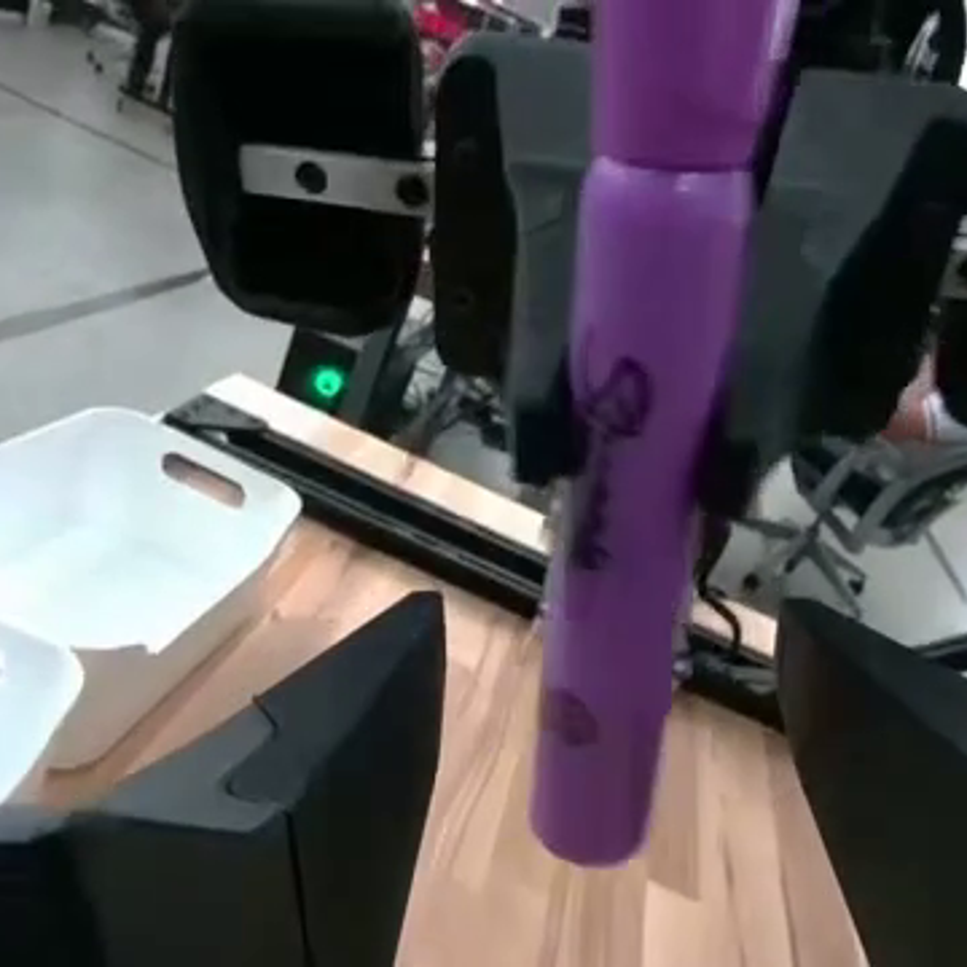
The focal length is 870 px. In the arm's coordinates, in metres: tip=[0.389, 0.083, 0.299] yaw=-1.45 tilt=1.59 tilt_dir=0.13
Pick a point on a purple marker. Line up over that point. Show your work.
Purple marker: pixel (688, 55)
Spot straight below the gripper: (628, 643)
Gap right in the picture: about -0.022 m (measured parallel to the ground, though from here the point appears right of the landing spot)
Gap up in the picture: about -0.013 m (measured parallel to the ground, though from here the point appears above the landing spot)
Picture right, in the arm's axes = (cos(yaw), sin(yaw)) = (cos(-1.45), sin(-1.45)) = (0.121, -0.993)
Picture up, in the arm's axes = (-sin(yaw), cos(yaw)) = (0.993, 0.121)
Move = gap right * picture right + gap up * picture up = -0.022 * (0.121, -0.993) + (-0.013) * (0.993, 0.121) = (-0.016, 0.020) m
Goal = tip + move = (0.389, 0.083) + (-0.016, 0.020) = (0.373, 0.103) m
Distance to move = sqrt((-0.016)^2 + 0.020^2) = 0.026 m
Lined up already (within 0.02 m)? 0.026 >= 0.02, so no
